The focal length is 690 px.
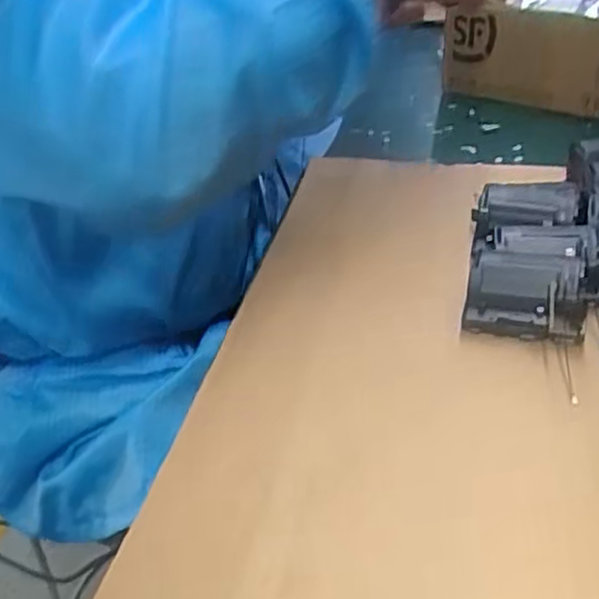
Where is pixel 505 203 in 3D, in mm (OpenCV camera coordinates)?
(144, -67, 482)

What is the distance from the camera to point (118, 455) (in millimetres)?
536

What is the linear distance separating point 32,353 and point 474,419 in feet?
1.24

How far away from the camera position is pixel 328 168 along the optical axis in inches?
25.38

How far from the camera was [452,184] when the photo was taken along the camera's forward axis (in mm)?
606

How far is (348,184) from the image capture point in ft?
2.06

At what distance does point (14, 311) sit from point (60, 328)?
3.8cm

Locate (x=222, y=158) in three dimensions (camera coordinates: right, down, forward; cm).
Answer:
(-4.1, -7.4, 37.0)

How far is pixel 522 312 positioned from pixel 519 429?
80 millimetres

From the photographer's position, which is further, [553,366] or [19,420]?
[19,420]

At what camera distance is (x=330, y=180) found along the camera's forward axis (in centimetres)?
62.9

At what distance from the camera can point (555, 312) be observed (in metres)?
0.40

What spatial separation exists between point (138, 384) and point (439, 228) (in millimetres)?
275

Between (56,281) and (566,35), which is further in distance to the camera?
(566,35)

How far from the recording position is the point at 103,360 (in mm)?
573

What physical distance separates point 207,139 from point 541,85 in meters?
0.54

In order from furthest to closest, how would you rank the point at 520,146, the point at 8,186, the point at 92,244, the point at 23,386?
the point at 520,146 > the point at 23,386 > the point at 92,244 > the point at 8,186

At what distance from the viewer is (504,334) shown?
0.41 m

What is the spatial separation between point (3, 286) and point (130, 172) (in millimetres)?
239

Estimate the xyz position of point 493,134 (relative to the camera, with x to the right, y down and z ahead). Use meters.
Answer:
(0.199, -0.168, 0.711)

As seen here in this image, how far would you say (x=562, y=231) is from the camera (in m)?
0.45

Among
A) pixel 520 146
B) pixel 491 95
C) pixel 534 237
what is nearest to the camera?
pixel 534 237
